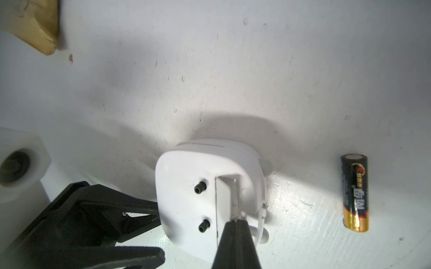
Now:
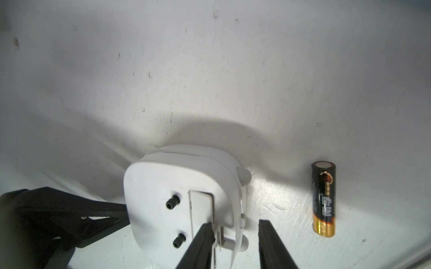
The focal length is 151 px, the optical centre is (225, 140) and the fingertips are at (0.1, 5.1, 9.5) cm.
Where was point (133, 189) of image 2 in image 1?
[164, 176]
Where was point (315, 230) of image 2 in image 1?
[346, 225]
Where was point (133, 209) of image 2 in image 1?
[162, 196]
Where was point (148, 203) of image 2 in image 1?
[177, 190]
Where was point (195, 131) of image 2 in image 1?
[222, 128]
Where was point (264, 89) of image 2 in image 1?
[290, 86]
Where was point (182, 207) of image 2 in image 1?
[208, 192]
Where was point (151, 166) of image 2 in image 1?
[182, 154]
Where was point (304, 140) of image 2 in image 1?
[332, 133]
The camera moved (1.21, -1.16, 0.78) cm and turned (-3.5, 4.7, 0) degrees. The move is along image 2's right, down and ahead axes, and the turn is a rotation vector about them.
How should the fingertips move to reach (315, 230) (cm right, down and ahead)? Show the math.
In image 1: (346, 225)
Lens distortion: small
Corrected for the turn = (346, 225) rotated by (3.5, -4.7, 0) degrees = (324, 209)
Disparity in y = 209 − 230 = -21 px
Pixels from centre = 209 − 140 = 69 px
Depth = (focal length × move down − pixels from centre × move ahead) ÷ disparity = (151 × (-1.16) − 69 × 0.78) ÷ (-21) = (-175.16 − 53.82) ÷ (-21) = -228.98 ÷ (-21) = 10.9 cm
Right of the camera ≈ 6.5 cm
Down from the camera ≈ 6.1 cm
Offset = (right, down, depth) − fingertips = (6.5, 6.1, 10.9) − (0.1, 5.1, 9.5) = (6.4, 1.0, 1.4) cm
Between the fingers? no
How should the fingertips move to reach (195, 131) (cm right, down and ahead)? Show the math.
In image 1: (222, 128)
Lens distortion: small, but non-square pixels can throw off triangulation
Depth by eye ≈ 12.8 cm
Right of the camera = (x − centre x) × depth ÷ focal length = (195 − 225) × 12.8 ÷ 151 = -2.5 cm
Down from the camera = (y − centre y) × depth ÷ focal length = (131 − 140) × 12.8 ÷ 151 = -0.8 cm
Offset = (right, down, depth) − fingertips = (-2.5, -0.8, 12.8) − (0.1, 5.1, 9.5) = (-2.6, -5.9, 3.3) cm
Between the fingers? no
